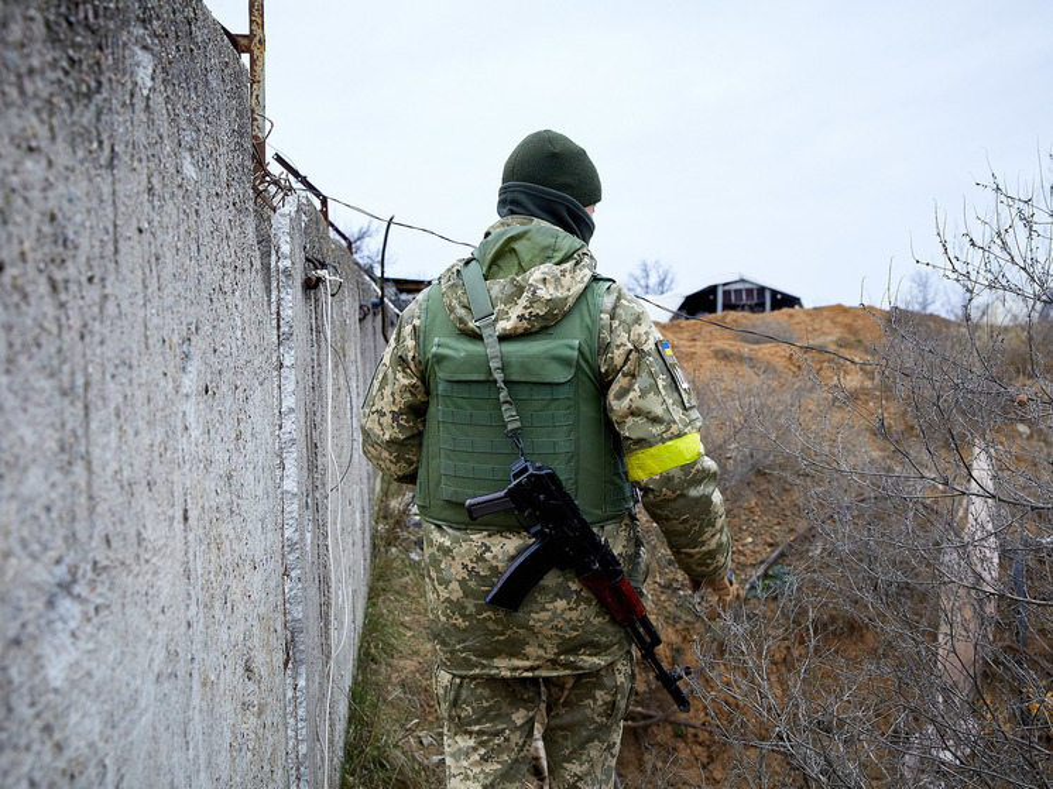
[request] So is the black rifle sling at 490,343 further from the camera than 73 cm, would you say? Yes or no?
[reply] Yes.
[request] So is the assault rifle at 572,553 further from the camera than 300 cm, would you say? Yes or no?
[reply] No.
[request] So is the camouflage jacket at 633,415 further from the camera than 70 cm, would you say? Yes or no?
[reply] Yes.
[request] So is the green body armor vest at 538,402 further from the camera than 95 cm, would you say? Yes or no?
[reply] Yes.
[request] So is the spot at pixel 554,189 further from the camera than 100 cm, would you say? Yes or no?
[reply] Yes.
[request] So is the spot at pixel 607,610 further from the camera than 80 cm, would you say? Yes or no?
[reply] Yes.
